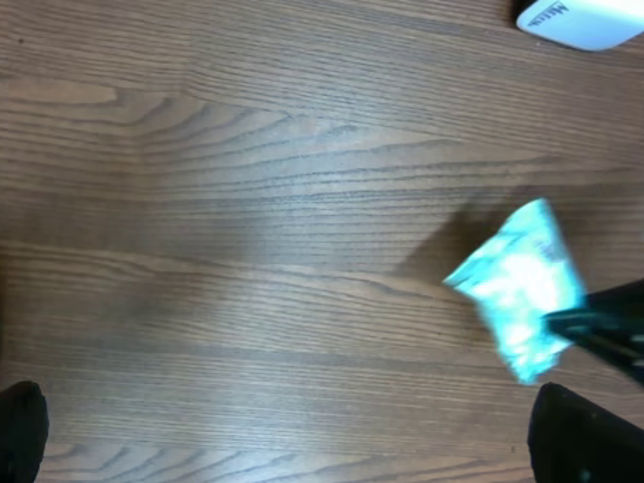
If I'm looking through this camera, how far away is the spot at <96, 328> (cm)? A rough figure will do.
35 centimeters

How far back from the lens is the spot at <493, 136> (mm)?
402 millimeters

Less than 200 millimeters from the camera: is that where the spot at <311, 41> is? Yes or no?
no

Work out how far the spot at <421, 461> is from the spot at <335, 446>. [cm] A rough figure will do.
8 centimeters

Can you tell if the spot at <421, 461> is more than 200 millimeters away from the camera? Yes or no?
yes

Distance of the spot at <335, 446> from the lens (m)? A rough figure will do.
0.40 meters

